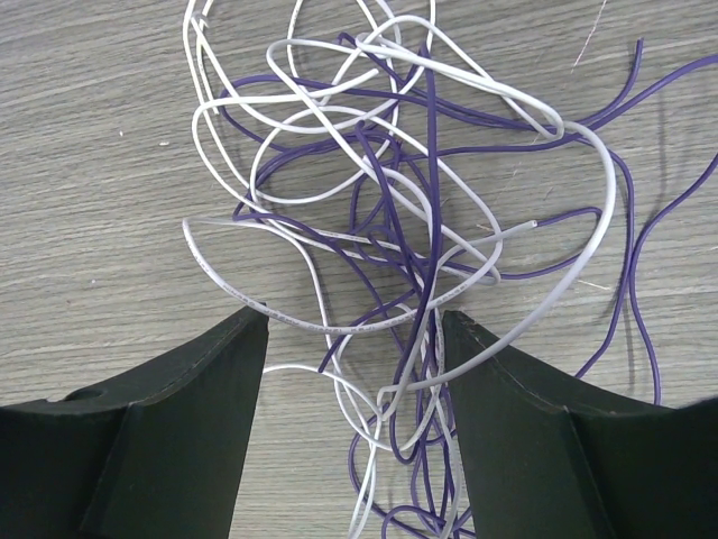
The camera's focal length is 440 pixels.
The estimated depth of the surface at <194, 45> from the camera is 186 mm.
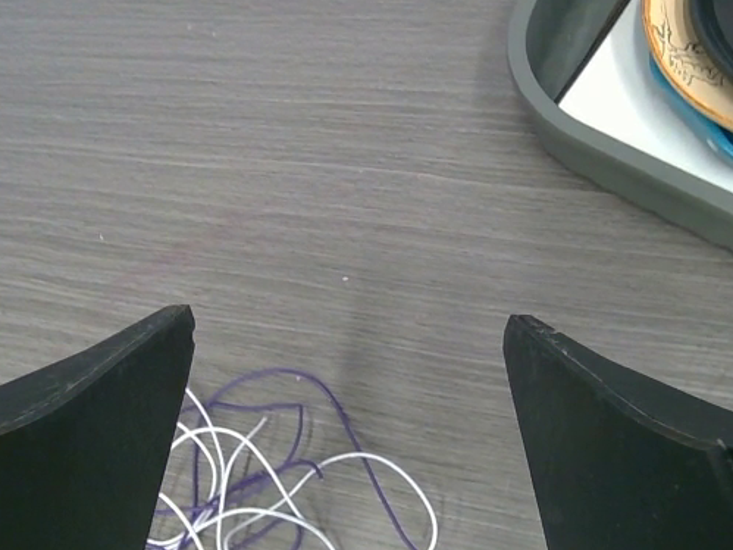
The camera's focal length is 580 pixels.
The estimated depth of the surface at <426, 438> from the camera is 277 mm.
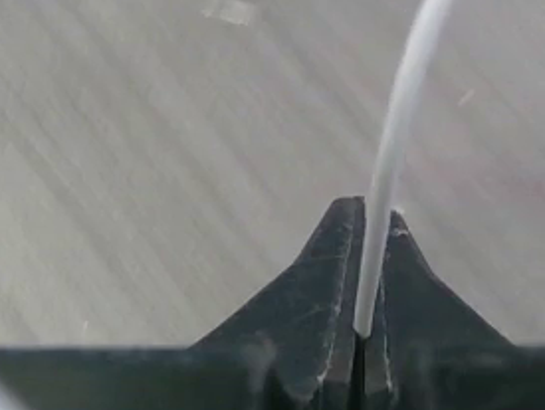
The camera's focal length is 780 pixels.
The estimated depth of the surface at <290, 218> from the camera is 322 mm.
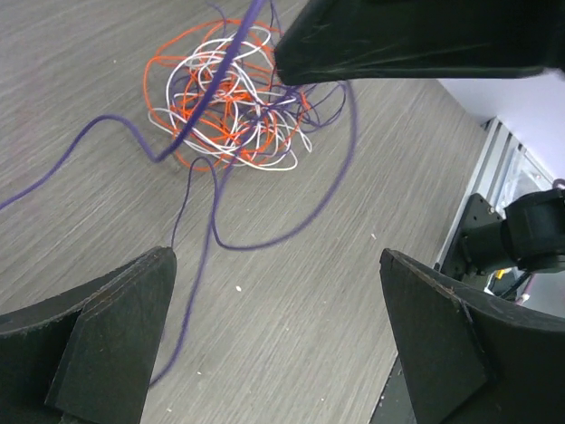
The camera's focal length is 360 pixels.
The estimated depth of the surface at <438, 19> from the camera is 103 mm.
